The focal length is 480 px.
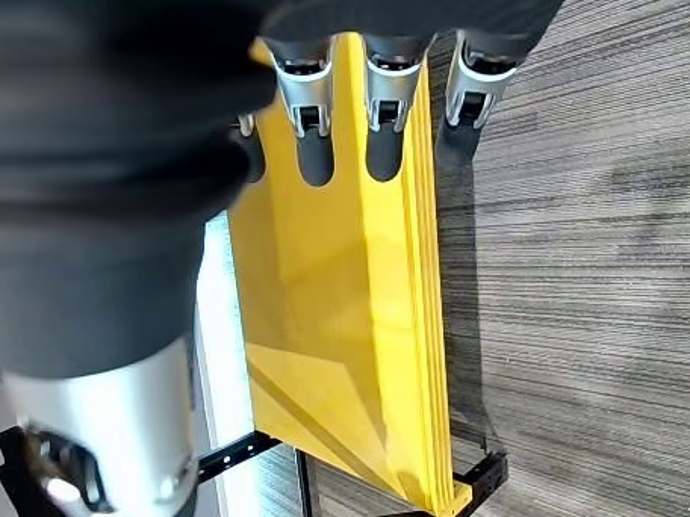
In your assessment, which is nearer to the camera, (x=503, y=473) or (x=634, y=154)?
(x=634, y=154)

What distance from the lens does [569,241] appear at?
2.039 feet

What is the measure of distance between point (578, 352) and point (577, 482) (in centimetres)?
19.0

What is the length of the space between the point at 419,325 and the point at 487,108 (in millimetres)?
447

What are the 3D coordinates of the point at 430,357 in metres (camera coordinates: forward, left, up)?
(0.581, -0.105, -0.121)

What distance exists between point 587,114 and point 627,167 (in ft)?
0.265

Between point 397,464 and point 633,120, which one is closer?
point 633,120

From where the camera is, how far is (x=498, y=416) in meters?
0.738

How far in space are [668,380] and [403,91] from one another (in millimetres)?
594

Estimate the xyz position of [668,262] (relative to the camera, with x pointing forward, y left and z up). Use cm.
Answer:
(55.2, -37.8, -0.4)

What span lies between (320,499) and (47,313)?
1.198 m

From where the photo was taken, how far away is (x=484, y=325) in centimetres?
72.7

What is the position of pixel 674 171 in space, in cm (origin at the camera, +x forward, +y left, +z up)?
(53.2, -37.2, 9.8)

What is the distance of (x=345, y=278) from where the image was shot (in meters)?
0.646

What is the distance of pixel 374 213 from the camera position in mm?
584

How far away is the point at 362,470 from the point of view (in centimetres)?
70.2

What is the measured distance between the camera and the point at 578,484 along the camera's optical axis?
66.5 centimetres

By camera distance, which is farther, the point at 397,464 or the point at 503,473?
the point at 503,473

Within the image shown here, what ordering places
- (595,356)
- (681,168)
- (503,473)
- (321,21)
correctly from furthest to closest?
(503,473), (595,356), (681,168), (321,21)

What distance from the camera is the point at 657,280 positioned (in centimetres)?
56.1

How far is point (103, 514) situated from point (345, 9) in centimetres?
8.5

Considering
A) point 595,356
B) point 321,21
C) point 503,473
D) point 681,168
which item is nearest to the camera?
point 321,21

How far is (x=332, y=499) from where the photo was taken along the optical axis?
42.84 inches
